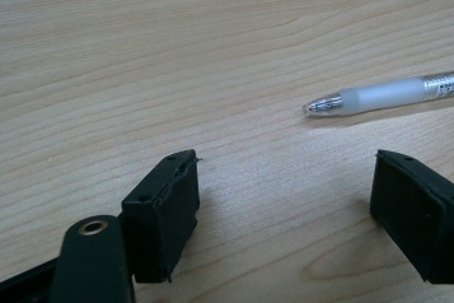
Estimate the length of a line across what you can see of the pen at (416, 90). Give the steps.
Physical size ≈ 1.1 cm
Opposite edges: (414, 77), (419, 101)
Size in the image = sqrt((419 - 414)^2 + (101 - 77)^2) = 25 px
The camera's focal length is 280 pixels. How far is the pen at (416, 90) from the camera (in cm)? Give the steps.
Depth = focal length * physical size / size in the image = 280 * 1.1 / 25 = 12.3 cm
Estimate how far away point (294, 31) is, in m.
0.159
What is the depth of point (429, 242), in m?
0.067
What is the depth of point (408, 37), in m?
0.156
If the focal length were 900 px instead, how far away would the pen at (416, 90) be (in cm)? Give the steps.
Depth = focal length * physical size / size in the image = 900 * 1.1 / 25 = 39.6 cm
